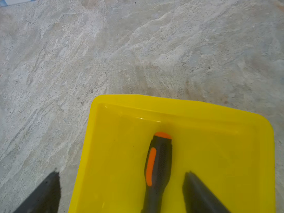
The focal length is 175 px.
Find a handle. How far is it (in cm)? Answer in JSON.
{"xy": [156, 169], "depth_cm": 20.2}
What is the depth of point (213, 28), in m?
0.265
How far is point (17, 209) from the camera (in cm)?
6.9
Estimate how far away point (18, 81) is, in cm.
38.3
